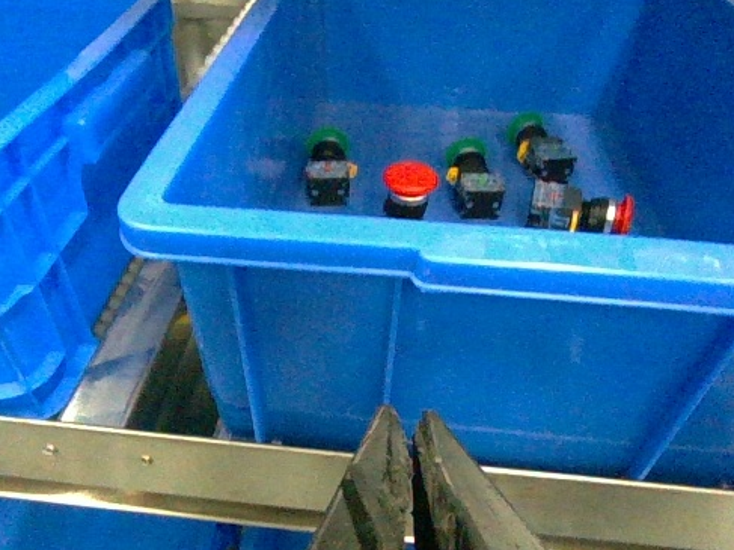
Give me the depth of pixel (x=50, y=103). around 32.1cm
Is it the case that pixel (x=700, y=369) lies farther from the camera than pixel (x=728, y=479)? Write 1 for yes and 0 for no. 0
Is the distance from the camera to pixel (x=549, y=445) greater than the distance to pixel (x=379, y=113)? Write 1 for yes and 0 for no. 0
I'd like to know the distance between pixel (x=379, y=113) and pixel (x=434, y=168). around 12.1cm
What's the range from the camera to pixel (x=351, y=51)? around 64.9cm
If you stretched a string from pixel (x=549, y=445) straight to pixel (x=351, y=51), how long would it be? around 48.2cm
What is the direct line distance between pixel (x=50, y=103) and pixel (x=728, y=479)? around 42.7cm
Is the camera more than 40cm away from pixel (x=434, y=168)? Write 1 for yes and 0 for no. 1
